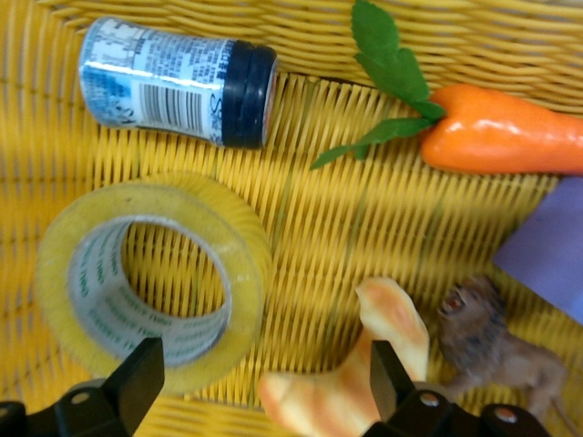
Input: Is the toy lion at pixel [496, 340] out past 40 centimeters from the camera?
Output: No
Input: Could you check if the purple block at pixel [550, 250] is closer to the camera than 8 centimeters?
Output: No
Input: is point [157, 64] nearer to camera compared to point [267, 160]
Output: Yes
Input: Find the depth of point [440, 213].
Output: 20.5 centimeters
Input: I'm trying to figure out if point [115, 345] or point [207, 96] is closer to the camera. Which?
Output: Point [207, 96]
Input: Check which of point [98, 113] and point [310, 234] is farther from the camera.
Output: Point [310, 234]
Input: Work out how far the purple block at pixel [550, 250] is from the toy lion at pixel [496, 340].
Output: 5.7 centimeters
